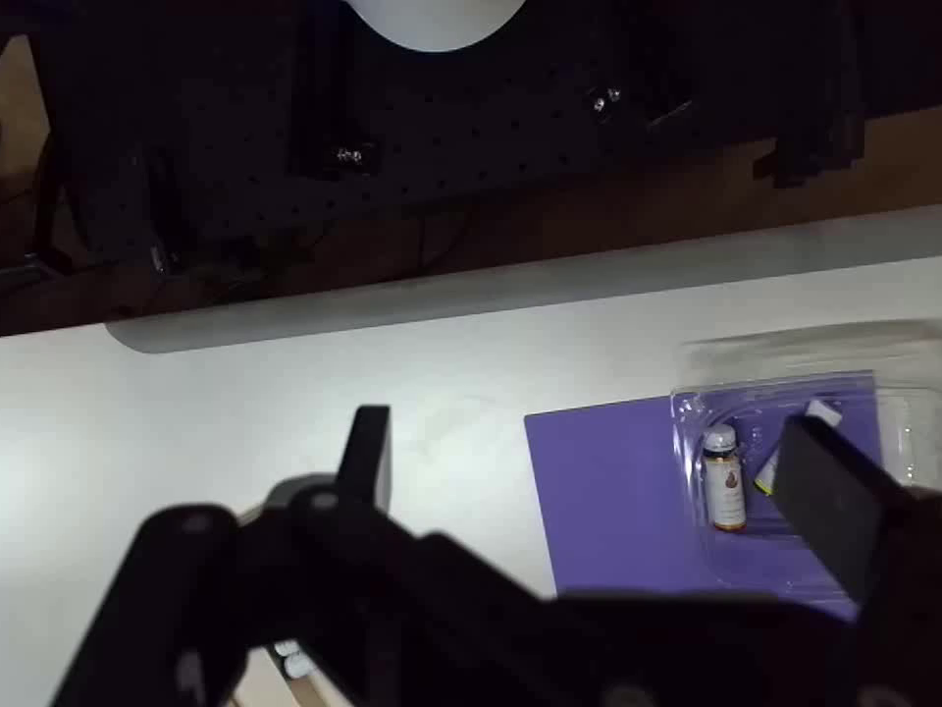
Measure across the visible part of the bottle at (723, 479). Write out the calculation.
Physical size ≈ 8.6 cm
Edges: (720, 424), (726, 530)
Size in pixels = √((726 - 720)² + (530 - 424)²) = 106 px
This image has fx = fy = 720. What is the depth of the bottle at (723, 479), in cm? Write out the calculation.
Depth = focal length · physical size / size in pixels = 720 · 8.6 / 106 = 58.4 cm
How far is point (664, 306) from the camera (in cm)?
55.3
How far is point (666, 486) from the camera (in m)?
0.583
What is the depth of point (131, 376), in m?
0.665
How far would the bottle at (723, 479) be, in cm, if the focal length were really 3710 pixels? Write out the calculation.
Depth = focal length · physical size / size in pixels = 3710 · 8.6 / 106 = 301.0 cm
